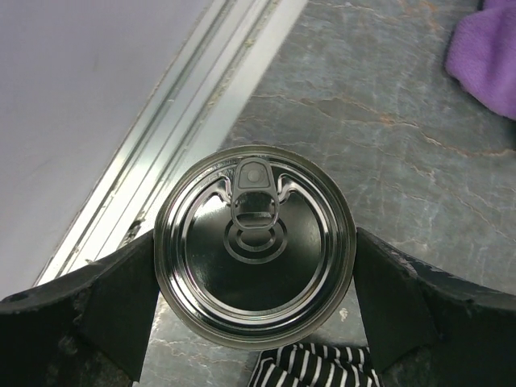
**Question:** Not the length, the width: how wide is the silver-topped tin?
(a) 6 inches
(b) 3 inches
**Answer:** b

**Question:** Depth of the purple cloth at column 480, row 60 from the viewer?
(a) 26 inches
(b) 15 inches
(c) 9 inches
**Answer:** c

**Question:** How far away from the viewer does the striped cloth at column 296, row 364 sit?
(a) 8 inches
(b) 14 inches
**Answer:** a

